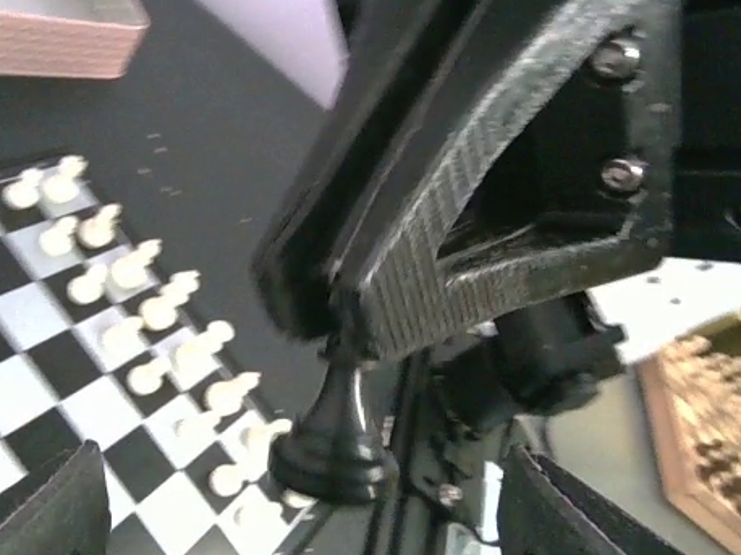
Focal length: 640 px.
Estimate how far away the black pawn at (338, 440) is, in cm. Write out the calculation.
Actual size ≈ 1.4 cm
Opposite edges: (303, 414), (385, 476)
Size in the image = sqrt((385 - 303)^2 + (476 - 414)^2) = 103 px
Depth = focal length * actual size / size in the image = 640 * 1.4 / 103 = 8.7 cm
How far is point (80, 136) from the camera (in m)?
0.437
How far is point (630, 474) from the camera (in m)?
0.627
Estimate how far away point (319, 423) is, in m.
0.087
